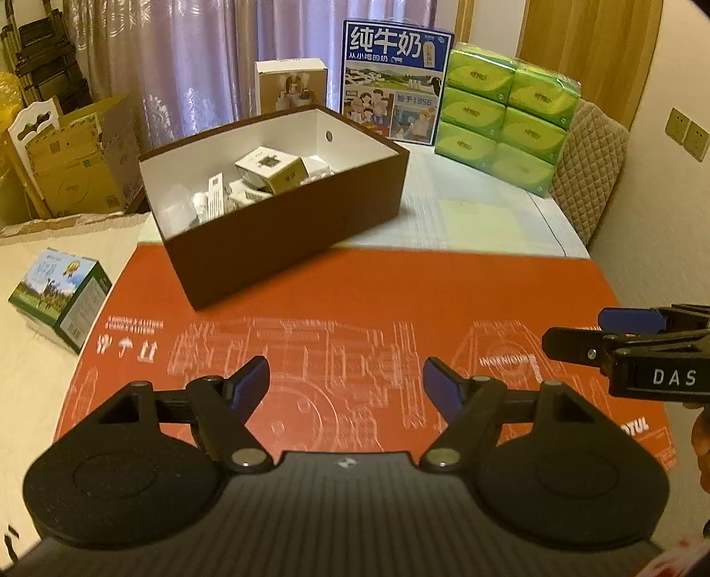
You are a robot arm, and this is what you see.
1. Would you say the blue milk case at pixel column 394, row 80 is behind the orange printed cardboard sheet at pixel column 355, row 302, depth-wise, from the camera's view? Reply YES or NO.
YES
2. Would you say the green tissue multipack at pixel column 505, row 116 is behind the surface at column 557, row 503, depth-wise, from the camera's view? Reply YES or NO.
YES
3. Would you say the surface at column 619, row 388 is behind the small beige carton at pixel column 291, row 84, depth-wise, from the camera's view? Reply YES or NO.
NO
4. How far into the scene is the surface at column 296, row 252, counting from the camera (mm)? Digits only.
424
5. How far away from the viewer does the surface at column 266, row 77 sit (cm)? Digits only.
51.2
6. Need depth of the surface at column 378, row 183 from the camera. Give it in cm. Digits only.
43.4
